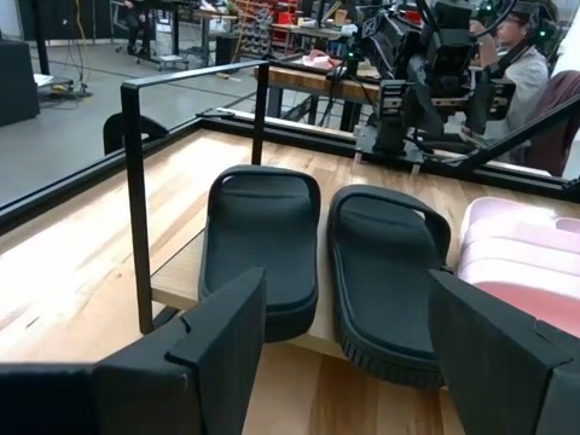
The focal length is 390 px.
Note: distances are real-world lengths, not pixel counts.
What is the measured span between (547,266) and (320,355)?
17.6cm

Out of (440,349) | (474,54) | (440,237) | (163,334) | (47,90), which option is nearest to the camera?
(163,334)

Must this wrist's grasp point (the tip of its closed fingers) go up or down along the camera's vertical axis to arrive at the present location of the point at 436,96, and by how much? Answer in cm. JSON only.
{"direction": "up", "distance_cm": 18.3}

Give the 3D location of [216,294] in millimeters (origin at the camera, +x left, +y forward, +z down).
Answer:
(16, 89, 17)

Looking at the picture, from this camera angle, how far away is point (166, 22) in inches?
226.77

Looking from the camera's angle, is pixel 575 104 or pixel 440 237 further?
pixel 575 104

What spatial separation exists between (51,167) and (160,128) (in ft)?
7.970

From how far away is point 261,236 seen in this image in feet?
0.979

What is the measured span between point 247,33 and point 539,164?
5196 millimetres

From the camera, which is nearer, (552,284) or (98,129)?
(552,284)

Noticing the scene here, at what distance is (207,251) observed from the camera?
0.275m

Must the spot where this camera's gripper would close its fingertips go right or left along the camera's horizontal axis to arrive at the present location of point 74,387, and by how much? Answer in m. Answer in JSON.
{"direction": "left", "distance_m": 0.037}

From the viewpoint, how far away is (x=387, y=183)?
25.48 inches

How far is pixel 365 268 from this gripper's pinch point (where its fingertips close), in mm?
173

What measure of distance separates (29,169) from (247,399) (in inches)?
118.10

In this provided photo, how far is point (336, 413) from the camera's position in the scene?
0.258 meters

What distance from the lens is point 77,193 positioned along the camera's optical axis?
481 millimetres

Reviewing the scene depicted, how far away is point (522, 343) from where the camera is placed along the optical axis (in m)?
0.061

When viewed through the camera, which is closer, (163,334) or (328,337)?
(163,334)

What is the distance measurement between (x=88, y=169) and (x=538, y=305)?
1.670 feet

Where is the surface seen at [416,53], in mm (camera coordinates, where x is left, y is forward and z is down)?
(-190, 577, -246)

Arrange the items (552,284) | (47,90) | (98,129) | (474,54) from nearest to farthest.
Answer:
(552,284) < (474,54) < (98,129) < (47,90)

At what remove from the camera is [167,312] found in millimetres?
300

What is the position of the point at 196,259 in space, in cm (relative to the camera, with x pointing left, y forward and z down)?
(7.3, 31.3, 3.3)

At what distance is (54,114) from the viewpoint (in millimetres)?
3591

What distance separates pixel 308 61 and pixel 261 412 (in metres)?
1.991

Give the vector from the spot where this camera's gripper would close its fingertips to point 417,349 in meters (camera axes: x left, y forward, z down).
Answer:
(-0.051, 0.097, 0.051)
